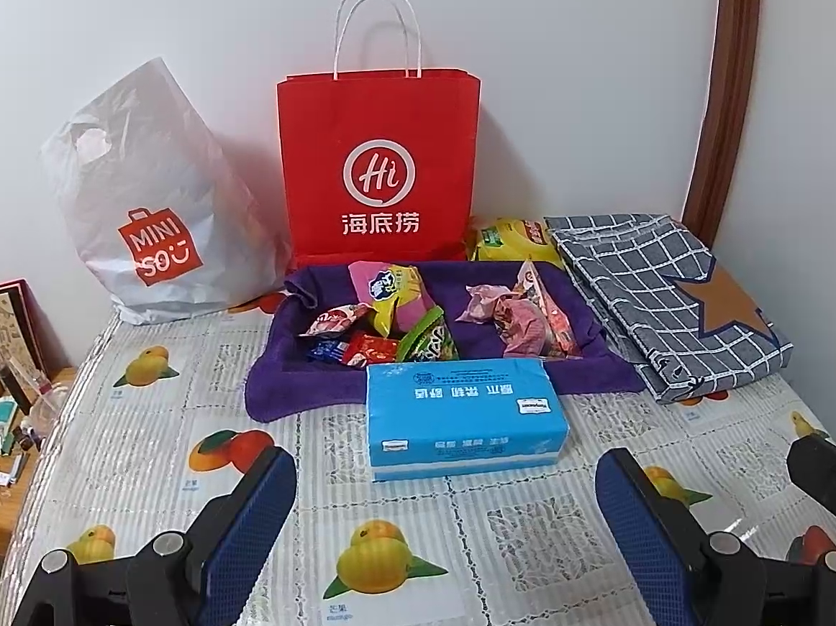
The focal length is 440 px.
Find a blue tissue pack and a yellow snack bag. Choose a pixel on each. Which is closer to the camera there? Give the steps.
Blue tissue pack: pixel (436, 417), depth ≈ 32.8 cm
Yellow snack bag: pixel (508, 238), depth ≈ 60.8 cm
Compare the depths: 32.8 < 60.8
Answer: blue tissue pack
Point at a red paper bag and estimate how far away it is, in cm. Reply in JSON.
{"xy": [375, 148], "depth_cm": 47.0}
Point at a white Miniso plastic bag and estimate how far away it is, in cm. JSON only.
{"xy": [160, 216], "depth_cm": 40.6}
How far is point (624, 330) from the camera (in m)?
0.493
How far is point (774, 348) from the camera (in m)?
0.463
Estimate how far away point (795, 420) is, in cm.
40.1
